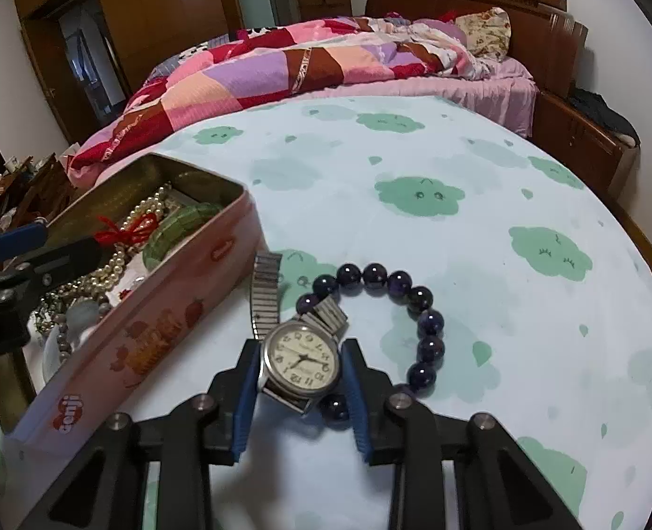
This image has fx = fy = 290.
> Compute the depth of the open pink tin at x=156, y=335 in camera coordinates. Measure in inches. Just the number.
4.9
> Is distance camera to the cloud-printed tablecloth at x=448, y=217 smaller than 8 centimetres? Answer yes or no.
no
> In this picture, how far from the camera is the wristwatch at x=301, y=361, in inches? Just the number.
4.3
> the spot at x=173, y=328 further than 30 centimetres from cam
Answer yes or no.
no
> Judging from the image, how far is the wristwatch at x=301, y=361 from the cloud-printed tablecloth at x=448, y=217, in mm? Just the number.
139
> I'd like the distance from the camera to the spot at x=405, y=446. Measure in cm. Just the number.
5.8
